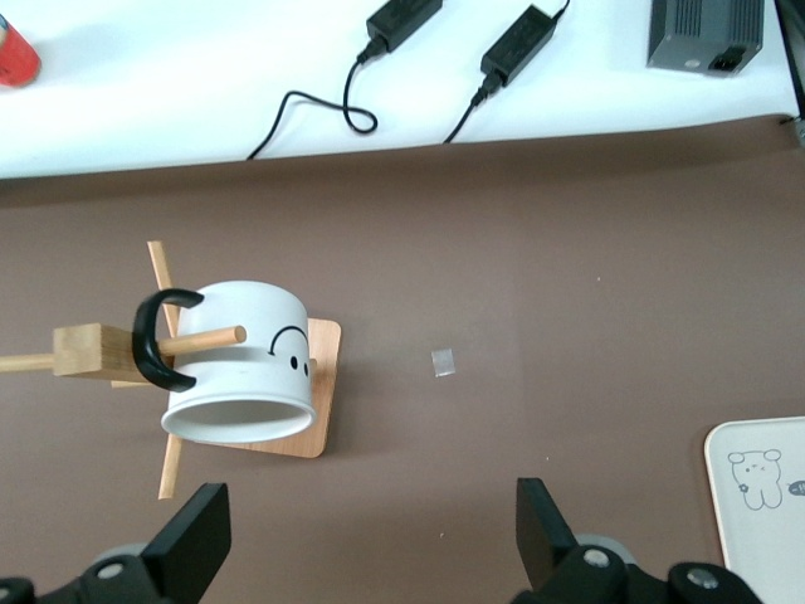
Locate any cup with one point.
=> column 245, row 364
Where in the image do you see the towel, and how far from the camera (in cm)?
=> No towel in view
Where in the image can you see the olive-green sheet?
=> Not in frame
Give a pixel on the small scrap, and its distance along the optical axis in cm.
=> column 444, row 364, 58.1 centimeters
